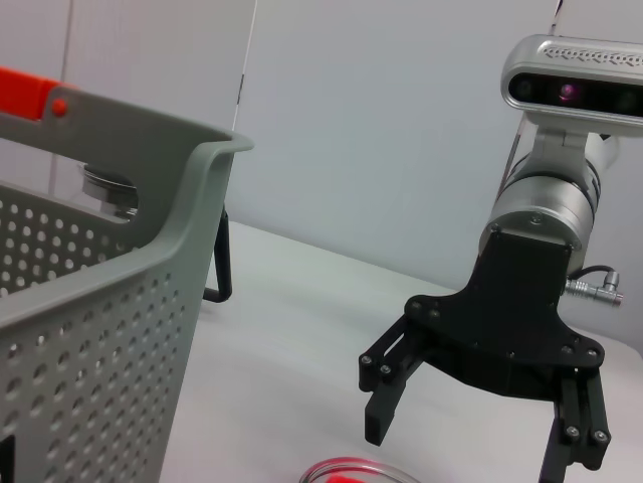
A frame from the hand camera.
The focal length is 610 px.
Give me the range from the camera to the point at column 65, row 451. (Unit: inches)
Roughly 8 in.
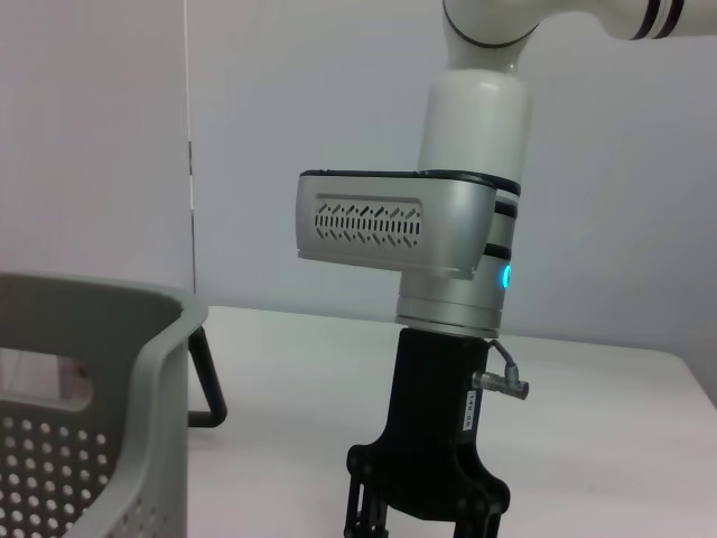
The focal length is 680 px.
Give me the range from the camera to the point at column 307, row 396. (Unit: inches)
Roughly 25 in.
